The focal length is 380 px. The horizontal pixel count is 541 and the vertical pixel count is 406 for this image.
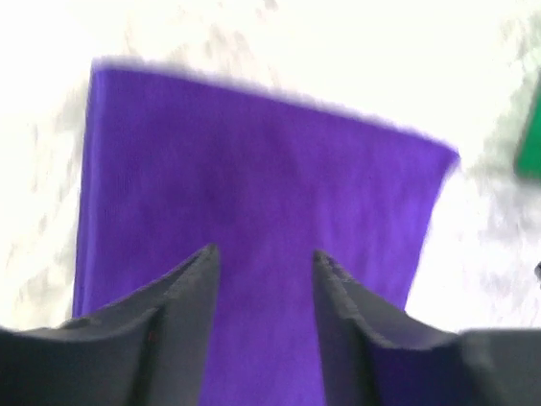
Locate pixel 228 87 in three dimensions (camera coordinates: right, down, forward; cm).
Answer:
(-2.5, -7.0, 23.0)

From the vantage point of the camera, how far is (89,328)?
2.71 inches

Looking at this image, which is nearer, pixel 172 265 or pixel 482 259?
pixel 172 265

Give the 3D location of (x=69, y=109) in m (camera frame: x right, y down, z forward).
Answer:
(-0.104, -0.048, 0.197)

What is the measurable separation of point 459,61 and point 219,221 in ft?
0.826

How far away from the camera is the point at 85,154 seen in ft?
0.671

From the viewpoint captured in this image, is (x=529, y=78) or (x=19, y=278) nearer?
(x=19, y=278)

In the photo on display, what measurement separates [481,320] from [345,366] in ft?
1.585

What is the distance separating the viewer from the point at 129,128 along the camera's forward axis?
209 millimetres

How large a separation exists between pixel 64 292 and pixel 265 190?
0.447 ft

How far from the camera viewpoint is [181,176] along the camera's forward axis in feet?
0.748

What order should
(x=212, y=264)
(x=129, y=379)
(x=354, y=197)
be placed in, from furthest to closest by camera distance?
(x=354, y=197), (x=212, y=264), (x=129, y=379)

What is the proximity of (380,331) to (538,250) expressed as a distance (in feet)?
1.769

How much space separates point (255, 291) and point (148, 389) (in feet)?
0.675

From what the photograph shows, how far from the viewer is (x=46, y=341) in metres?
0.042

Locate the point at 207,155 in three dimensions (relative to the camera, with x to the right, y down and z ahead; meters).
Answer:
(-0.038, -0.029, 0.232)

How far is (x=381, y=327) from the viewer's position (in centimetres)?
7.3

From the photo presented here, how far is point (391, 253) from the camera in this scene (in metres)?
0.335

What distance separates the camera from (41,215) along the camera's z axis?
20.3 centimetres

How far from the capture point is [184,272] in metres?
0.113

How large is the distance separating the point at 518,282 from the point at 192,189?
1.531 feet

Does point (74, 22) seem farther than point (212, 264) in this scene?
Yes

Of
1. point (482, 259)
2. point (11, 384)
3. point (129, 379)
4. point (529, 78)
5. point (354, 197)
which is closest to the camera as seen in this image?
point (11, 384)
